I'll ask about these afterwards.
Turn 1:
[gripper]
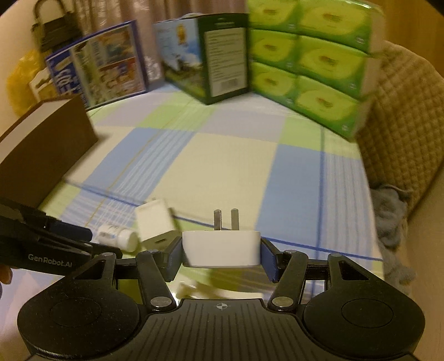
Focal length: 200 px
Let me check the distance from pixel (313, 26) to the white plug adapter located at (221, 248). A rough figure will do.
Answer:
359 mm
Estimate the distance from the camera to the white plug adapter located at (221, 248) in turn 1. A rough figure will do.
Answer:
125 mm
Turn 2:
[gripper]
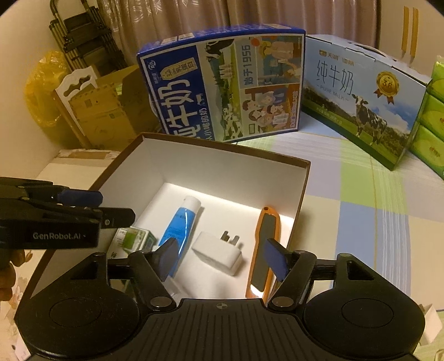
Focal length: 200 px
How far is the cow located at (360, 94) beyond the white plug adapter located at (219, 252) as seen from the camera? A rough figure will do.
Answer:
64 mm
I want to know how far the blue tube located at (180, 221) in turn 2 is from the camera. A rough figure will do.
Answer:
296 mm
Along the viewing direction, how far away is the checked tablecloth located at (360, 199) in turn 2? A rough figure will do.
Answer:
296 mm
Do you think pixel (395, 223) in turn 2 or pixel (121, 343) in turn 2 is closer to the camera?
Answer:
Pixel (121, 343) in turn 2
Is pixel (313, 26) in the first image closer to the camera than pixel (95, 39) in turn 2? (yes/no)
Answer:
Yes
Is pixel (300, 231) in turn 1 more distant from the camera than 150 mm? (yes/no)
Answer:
Yes
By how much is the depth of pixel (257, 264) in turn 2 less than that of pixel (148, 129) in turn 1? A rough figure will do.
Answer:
140 mm
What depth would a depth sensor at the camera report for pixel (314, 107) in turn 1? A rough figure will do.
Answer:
342 mm
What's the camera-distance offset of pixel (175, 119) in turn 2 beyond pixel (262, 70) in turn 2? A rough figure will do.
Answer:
48 mm
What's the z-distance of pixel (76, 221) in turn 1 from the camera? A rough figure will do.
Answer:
254 mm
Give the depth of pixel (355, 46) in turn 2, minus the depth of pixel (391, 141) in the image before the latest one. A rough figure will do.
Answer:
-146 mm
